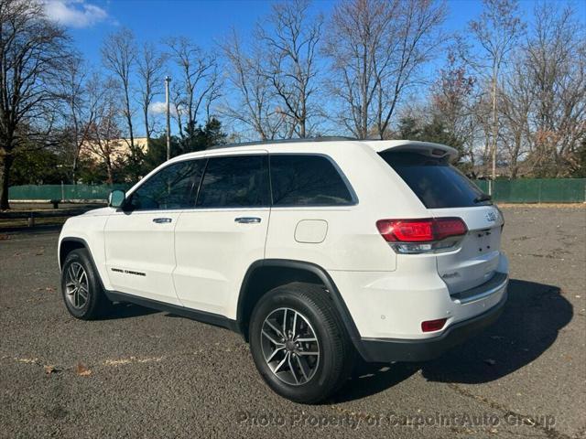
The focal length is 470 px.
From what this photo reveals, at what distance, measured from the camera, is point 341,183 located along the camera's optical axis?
3291mm

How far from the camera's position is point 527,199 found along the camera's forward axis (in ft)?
117

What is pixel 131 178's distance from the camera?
5044 cm

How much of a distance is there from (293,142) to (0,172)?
1188 inches

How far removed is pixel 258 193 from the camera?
3697 millimetres

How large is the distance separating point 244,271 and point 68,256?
9.75 ft

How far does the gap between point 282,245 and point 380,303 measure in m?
0.81

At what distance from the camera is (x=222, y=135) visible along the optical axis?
4616 centimetres

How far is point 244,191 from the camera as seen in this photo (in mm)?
3812

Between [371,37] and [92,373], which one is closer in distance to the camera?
[92,373]

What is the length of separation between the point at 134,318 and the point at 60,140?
23036 mm

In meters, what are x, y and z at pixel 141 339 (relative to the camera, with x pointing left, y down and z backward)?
(1.51, 1.20, -4.68)

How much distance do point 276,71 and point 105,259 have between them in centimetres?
3850

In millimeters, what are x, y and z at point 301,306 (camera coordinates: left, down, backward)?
(-60, 604, -3238)

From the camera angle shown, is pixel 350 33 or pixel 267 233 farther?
pixel 350 33

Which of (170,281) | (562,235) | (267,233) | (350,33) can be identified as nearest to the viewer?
(267,233)

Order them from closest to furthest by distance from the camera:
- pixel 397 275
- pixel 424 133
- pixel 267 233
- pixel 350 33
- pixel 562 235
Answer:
pixel 397 275 → pixel 267 233 → pixel 562 235 → pixel 350 33 → pixel 424 133

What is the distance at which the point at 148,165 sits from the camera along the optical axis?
44.8 metres

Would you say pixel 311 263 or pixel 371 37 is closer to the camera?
pixel 311 263

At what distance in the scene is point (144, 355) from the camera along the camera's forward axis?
428cm

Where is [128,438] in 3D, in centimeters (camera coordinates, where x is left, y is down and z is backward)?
(103, 137, -294)

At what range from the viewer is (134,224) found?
4559mm

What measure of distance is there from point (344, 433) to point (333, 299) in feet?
2.77
